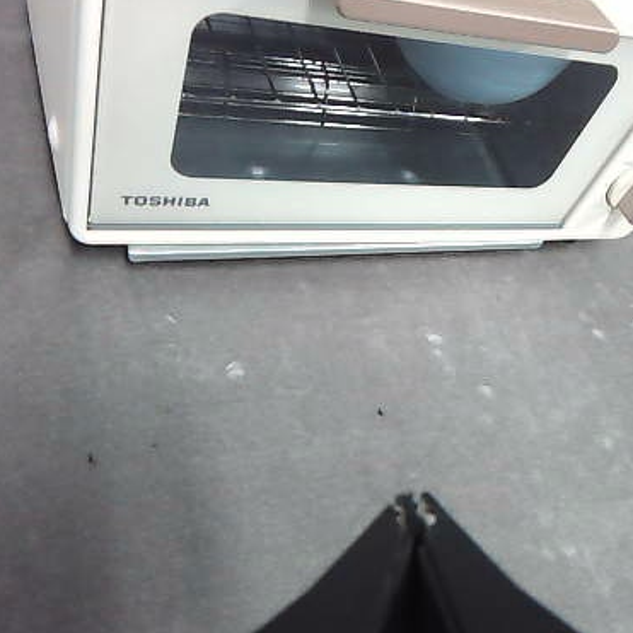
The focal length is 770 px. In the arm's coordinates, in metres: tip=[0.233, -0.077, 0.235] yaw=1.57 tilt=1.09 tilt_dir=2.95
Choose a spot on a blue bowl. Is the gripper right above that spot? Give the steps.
Blue bowl: pixel (463, 72)
Where the gripper would land: below the picture
Offset right in the picture ≈ 0.052 m
Offset up in the picture ≈ 0.297 m
Picture right, in the arm's axes = (cos(yaw), sin(yaw)) = (cos(1.57), sin(1.57)) = (0.001, 1.000)
Picture up, in the arm's axes = (-sin(yaw), cos(yaw)) = (-1.000, 0.001)
Move = offset right × picture right + offset up × picture up = 0.052 × (0.001, 1.000) + 0.297 × (-1.000, 0.001) = (-0.297, 0.052) m
New position = tip + move = (0.233, -0.077) + (-0.297, 0.052) = (-0.064, -0.025) m
Distance to move = √((-0.297)² + 0.052²) = 0.302 m
Lined up (within 0.02 m)? 0.302 ≥ 0.02, so no
